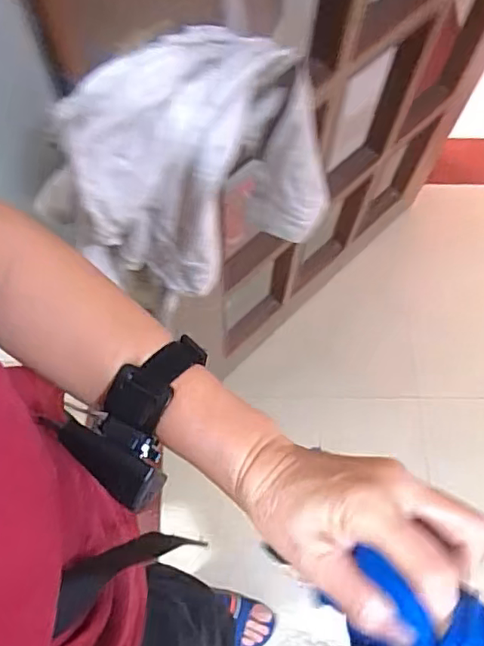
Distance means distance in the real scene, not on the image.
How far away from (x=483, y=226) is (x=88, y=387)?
4.460ft

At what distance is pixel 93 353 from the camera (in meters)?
0.34

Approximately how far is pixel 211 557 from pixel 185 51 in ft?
3.54

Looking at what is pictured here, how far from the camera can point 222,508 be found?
4.159 feet

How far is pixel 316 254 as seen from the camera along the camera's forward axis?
1.29 metres

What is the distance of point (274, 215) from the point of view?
1.963 ft

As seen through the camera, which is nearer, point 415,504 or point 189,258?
point 415,504

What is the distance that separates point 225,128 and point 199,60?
5.2cm

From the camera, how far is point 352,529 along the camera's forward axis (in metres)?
0.28

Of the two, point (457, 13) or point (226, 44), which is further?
point (457, 13)

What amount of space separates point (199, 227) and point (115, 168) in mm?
93

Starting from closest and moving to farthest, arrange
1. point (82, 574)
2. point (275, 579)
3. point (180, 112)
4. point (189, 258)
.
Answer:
point (82, 574)
point (180, 112)
point (189, 258)
point (275, 579)

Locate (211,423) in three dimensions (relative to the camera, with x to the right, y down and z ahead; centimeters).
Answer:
(-1.8, 6.0, 34.5)

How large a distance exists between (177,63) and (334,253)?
94.4 centimetres

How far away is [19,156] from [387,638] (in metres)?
0.53

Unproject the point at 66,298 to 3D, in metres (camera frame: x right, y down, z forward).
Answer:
(-0.103, -0.015, 0.339)

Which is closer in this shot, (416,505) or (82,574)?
(416,505)

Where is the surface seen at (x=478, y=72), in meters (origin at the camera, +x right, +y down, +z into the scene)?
(0.423, -0.448, 1.037)

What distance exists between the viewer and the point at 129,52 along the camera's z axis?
37.7cm

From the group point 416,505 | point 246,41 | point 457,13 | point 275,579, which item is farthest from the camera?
point 275,579

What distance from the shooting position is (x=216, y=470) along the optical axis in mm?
342

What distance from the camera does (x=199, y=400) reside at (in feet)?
1.15

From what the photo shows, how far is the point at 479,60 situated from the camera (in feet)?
3.33
